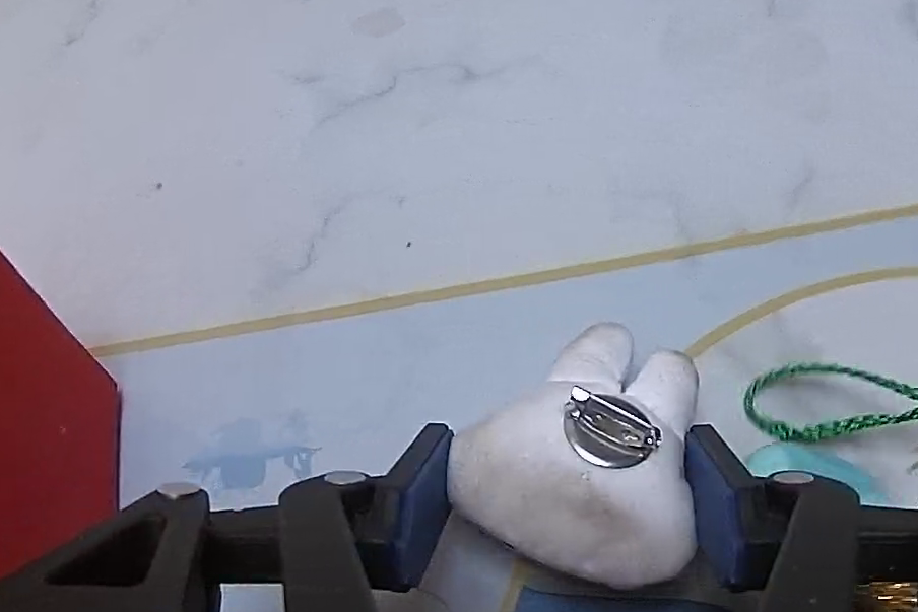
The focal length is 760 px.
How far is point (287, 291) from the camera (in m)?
0.21
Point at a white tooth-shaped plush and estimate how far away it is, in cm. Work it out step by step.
Pixel: (602, 525)
Endpoints: (451, 452), (683, 457)
Size in the image = sqrt((683 - 451)^2 + (457 - 452)^2) = 232 px
True size ≈ 4.6 cm
Depth = focal length * true size / size in the image = 760 * 4.6 / 232 = 15.1 cm
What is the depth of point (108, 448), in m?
0.17
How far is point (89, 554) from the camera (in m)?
0.07
